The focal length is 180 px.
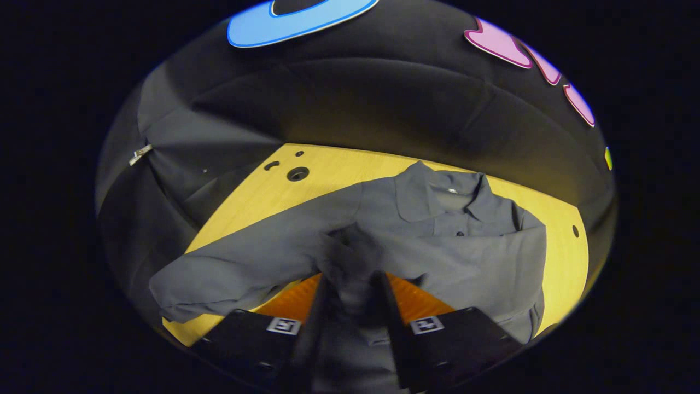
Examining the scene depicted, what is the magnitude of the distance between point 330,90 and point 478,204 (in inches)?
14.72

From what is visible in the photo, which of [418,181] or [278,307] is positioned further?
[418,181]

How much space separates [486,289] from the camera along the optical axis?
0.167 metres

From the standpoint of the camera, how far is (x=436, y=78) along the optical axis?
0.179 metres

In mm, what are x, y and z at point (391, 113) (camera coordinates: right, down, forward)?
(75, -188, 287)

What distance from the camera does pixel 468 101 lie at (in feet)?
0.635

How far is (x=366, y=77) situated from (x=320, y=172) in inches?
9.84

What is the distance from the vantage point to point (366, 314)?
157 mm

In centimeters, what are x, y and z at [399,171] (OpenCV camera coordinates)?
(10.7, -7.6, 37.3)

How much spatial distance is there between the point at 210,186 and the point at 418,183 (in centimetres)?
66.3

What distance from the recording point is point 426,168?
338 mm

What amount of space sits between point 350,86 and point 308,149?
0.260 metres

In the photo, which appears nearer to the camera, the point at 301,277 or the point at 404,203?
the point at 301,277

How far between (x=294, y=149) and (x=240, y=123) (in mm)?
202

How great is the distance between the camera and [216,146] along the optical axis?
41.6 cm

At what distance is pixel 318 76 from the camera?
0.232 metres

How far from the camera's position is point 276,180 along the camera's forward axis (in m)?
0.382

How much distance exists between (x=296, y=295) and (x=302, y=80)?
361 millimetres

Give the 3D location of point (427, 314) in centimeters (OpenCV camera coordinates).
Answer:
(4.2, 7.1, 7.1)

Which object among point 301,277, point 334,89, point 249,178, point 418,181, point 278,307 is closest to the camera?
point 278,307

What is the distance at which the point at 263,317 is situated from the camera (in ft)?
0.208

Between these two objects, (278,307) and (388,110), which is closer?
(278,307)

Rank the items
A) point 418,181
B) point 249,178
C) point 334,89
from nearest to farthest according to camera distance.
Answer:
point 334,89 → point 418,181 → point 249,178
